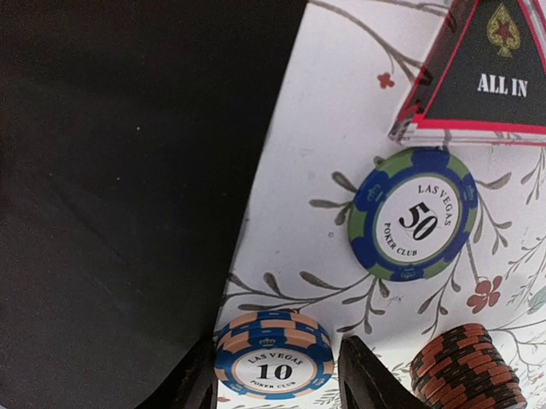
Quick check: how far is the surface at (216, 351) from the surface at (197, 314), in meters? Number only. 0.015
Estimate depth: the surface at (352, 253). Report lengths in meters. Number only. 0.077
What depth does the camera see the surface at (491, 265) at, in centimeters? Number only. 8.1
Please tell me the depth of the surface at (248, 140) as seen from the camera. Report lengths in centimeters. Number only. 6.4
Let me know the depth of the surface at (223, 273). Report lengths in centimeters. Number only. 7.8
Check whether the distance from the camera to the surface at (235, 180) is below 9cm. Yes
